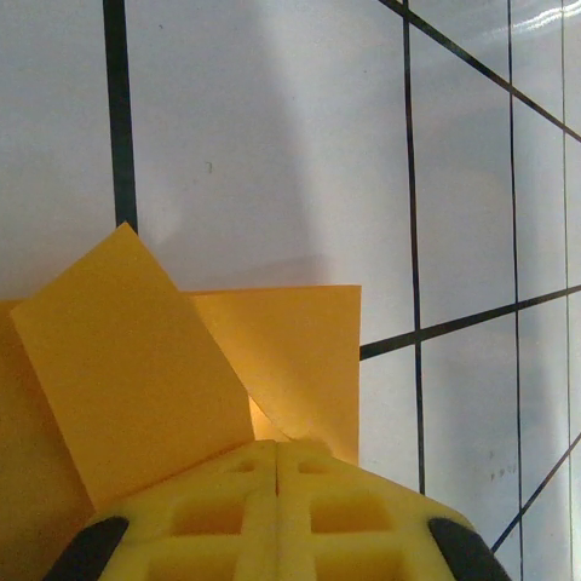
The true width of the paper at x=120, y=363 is 1.0 inches.
